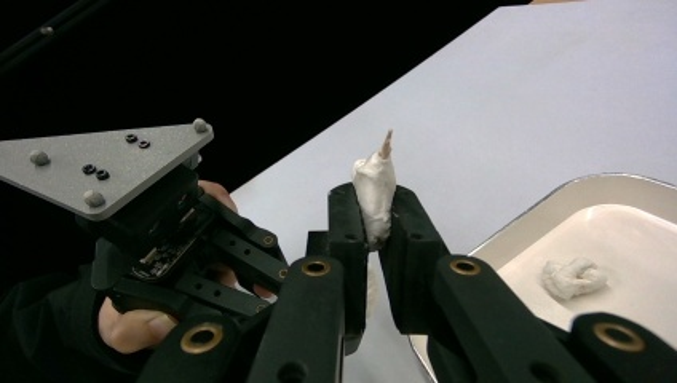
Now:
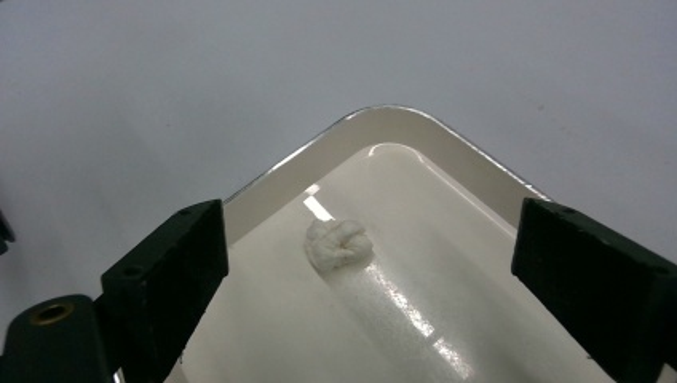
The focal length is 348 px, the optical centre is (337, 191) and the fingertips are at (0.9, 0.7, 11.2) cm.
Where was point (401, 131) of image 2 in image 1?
[617, 192]
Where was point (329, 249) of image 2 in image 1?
[568, 278]
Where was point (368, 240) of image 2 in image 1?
[601, 273]
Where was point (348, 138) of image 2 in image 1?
[568, 201]
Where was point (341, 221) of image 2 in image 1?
[574, 258]
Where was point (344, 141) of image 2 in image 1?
[563, 204]
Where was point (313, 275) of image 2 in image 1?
[554, 304]
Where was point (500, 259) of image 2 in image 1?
out of view
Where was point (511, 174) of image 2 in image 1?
out of view
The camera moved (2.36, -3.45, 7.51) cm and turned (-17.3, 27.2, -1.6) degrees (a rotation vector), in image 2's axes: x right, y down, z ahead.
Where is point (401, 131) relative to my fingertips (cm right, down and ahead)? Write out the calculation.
Match in image 1: (617, 192)
Lens distortion: small
Without the rotation = (617, 192) rotated by (17.3, -27.2, 1.6) degrees = (414, 98)
Shift in y = 98 - 131 = -33 px
Pixels from centre = 98 - 191 = -93 px
Depth = (focal length × move down - pixels from centre × move ahead) / shift = (348 × (-3.45) - (-93) × 7.51) / (-33) = (-1200.6 - (-698.43)) / (-33) = -502.17 / (-33) = 15.2 cm
Right of the camera = (x - centre x) × depth / focal length = (401 - 337) × 15.2 / 348 = 2.8 cm
Down from the camera = (y - centre y) × depth / focal length = (131 - 191) × 15.2 / 348 = -2.6 cm
From the fingertips = (right, down, depth) - fingertips = (2.8, -2.6, 15.2) - (0.9, 0.7, 11.2) = (1.9, -3.3, 4.0) cm
Is that point where the fingertips would close? no
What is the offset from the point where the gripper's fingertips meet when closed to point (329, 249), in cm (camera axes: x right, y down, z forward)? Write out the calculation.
Match in image 1: (568, 278)
Lens distortion: small
Without the rotation = (568, 278) rotated by (17.3, -27.2, 1.6) degrees = (372, 167)
Shift in y = 167 - 249 = -82 px
Pixels from centre = 167 - 191 = -24 px
Depth = (focal length × move down - pixels from centre × move ahead) / shift = (348 × (-3.45) - (-24) × 7.51) / (-82) = (-1200.6 - (-180.24)) / (-82) = -1020.36 / (-82) = 12.4 cm
Right of the camera = (x - centre x) × depth / focal length = (329 - 337) × 12.4 / 348 = -0.3 cm
Down from the camera = (y - centre y) × depth / focal length = (249 - 191) × 12.4 / 348 = 2.1 cm
From the fingertips = (right, down, depth) - fingertips = (-0.3, 2.1, 12.4) - (0.9, 0.7, 11.2) = (-1.2, 1.4, 1.2) cm
Is that point where the fingertips would close? maybe
